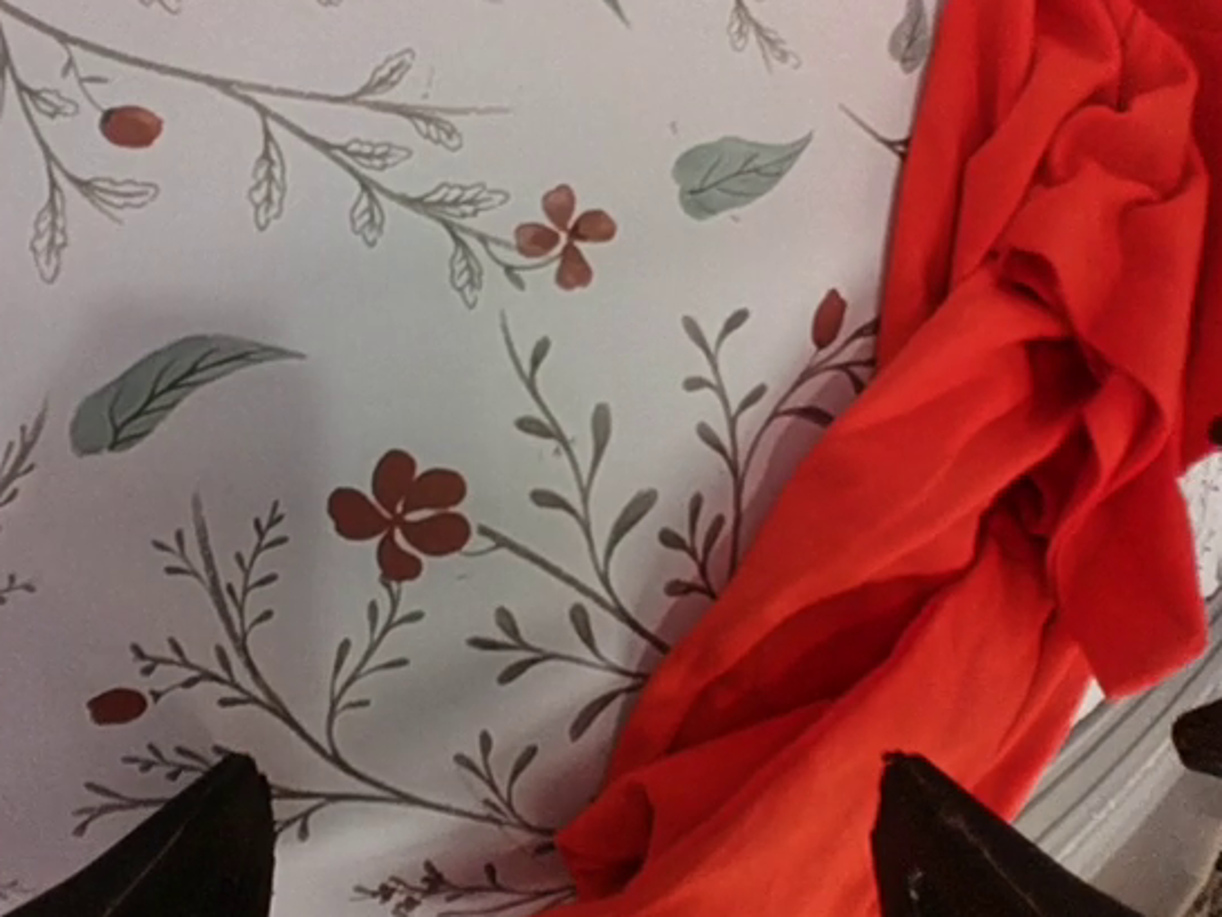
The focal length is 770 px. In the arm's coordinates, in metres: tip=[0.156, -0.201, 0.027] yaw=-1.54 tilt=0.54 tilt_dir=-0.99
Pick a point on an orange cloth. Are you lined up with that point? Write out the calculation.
Orange cloth: pixel (976, 543)
Where the gripper would land: (501, 716)
Error right in the picture ≈ 0.099 m
Error up in the picture ≈ 0.017 m
Picture right, in the arm's axes = (cos(yaw), sin(yaw)) = (cos(-1.54), sin(-1.54)) = (0.031, -1.000)
Picture up, in the arm's axes = (-sin(yaw), cos(yaw)) = (1.000, 0.031)
Move = error right × picture right + error up × picture up = 0.099 × (0.031, -1.000) + 0.017 × (1.000, 0.031) = (0.020, -0.098) m
Target = tip + move = (0.156, -0.201) + (0.020, -0.098) = (0.176, -0.299) m
Distance to move = √(0.020² + (-0.098)²) = 0.100 m
Lined up (within 0.02 m)? 0.100 ≥ 0.02, so no
